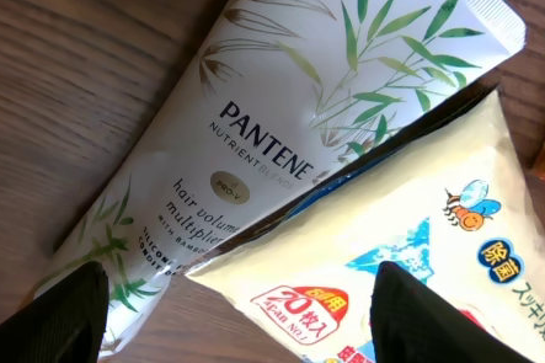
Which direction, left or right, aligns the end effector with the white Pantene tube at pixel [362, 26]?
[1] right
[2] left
[1] right
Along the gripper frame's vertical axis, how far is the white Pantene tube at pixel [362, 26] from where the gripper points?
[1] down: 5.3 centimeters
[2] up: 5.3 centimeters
[2] up: 5.3 centimeters
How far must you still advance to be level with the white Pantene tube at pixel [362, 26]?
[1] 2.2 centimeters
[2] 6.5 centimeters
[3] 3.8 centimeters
[3] 3.8 centimeters
